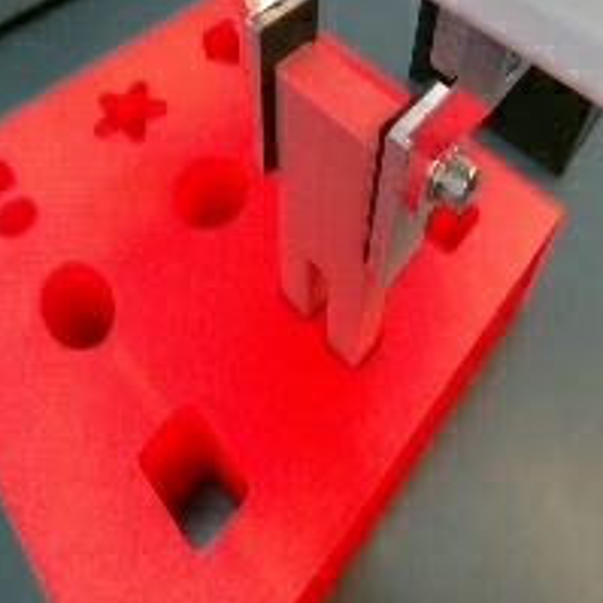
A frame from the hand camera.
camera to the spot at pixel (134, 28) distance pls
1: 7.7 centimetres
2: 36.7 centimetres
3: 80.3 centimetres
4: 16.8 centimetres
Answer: 2: 36.7 centimetres
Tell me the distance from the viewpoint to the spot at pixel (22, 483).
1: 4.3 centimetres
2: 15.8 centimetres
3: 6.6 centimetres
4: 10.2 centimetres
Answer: 2: 15.8 centimetres
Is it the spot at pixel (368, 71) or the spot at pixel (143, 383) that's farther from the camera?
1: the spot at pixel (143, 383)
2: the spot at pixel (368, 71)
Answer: 2: the spot at pixel (368, 71)
